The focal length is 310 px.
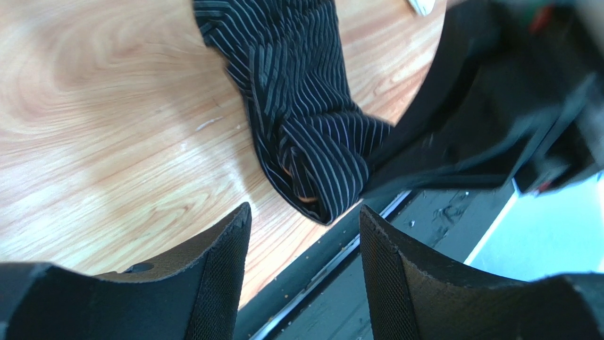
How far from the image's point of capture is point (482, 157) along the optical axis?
10.9cm

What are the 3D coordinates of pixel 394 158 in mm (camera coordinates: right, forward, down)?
(46, 162, -7)

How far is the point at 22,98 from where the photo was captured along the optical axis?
14.3 cm

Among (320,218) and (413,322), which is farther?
(320,218)

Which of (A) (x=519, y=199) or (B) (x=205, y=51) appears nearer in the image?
(B) (x=205, y=51)

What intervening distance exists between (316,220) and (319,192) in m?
0.023

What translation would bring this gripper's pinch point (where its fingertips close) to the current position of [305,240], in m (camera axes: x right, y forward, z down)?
(0.000, 0.089, 0.033)

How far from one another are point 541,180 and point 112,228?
210 millimetres

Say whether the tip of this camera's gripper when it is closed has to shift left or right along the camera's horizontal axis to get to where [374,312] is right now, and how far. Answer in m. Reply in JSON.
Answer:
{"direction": "right", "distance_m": 0.026}

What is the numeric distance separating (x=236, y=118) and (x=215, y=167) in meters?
0.035

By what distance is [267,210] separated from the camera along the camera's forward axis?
21.8 centimetres

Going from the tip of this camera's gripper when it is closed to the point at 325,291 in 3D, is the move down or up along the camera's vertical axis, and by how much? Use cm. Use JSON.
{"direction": "down", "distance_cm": 7.8}

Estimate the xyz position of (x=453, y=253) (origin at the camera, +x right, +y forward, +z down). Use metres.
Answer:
(0.163, 0.338, 0.090)

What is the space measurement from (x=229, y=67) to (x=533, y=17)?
15.6 centimetres

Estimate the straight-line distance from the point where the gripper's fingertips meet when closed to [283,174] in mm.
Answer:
59

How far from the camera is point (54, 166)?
0.150 metres

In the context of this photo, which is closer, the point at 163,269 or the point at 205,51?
the point at 163,269

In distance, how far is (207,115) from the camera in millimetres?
190

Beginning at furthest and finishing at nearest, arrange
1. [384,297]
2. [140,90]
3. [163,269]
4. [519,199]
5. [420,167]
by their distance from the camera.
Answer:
[519,199], [140,90], [420,167], [384,297], [163,269]

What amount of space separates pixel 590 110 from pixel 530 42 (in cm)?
2.6

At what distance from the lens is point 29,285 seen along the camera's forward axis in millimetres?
34

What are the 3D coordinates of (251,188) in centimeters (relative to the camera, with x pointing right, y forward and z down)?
(-3.7, 21.0, 1.0)

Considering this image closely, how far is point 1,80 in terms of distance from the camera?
13.8 centimetres

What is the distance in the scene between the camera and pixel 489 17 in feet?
0.320

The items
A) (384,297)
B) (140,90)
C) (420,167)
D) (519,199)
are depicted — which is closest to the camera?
(384,297)

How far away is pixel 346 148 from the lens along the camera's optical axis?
18.2cm

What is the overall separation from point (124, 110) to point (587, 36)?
19.5 centimetres
